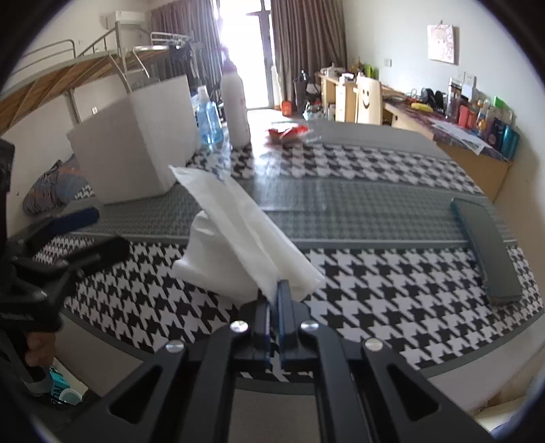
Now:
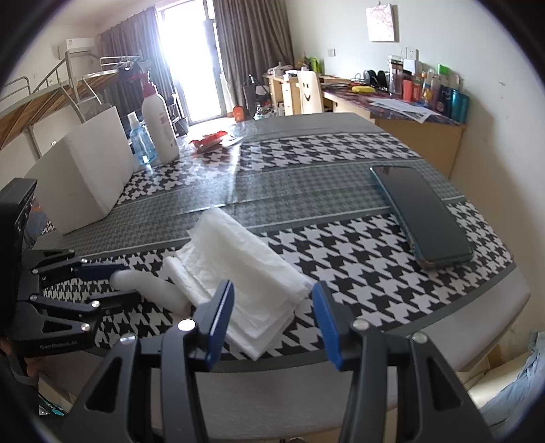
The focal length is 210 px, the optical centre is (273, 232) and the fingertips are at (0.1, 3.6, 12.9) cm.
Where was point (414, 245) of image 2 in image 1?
[487, 281]
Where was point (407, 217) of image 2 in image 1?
[481, 255]
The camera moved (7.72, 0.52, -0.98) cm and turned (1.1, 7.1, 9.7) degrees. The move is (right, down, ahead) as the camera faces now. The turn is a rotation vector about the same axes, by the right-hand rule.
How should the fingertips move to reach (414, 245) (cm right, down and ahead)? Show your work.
In image 1: (487, 281)
Lens distortion: too large to triangulate
Depth ≈ 15.4 cm
Right of the camera ≈ 12.4 cm
Down from the camera ≈ 1.1 cm
From the fingertips = (right, down, depth) - fingertips = (12.4, 1.1, 15.4) - (0.1, 3.6, 12.9) = (12.3, -2.5, 2.5) cm
Between the fingers? no
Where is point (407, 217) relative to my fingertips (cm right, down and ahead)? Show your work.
In image 1: (481, 255)
Lens distortion: too large to triangulate
Depth ≈ 17.4 cm
Right of the camera ≈ 13.2 cm
Down from the camera ≈ -1.5 cm
From the fingertips = (right, down, depth) - fingertips = (13.2, -1.5, 17.4) - (0.1, 3.6, 12.9) = (13.1, -5.1, 4.5) cm
Between the fingers? no
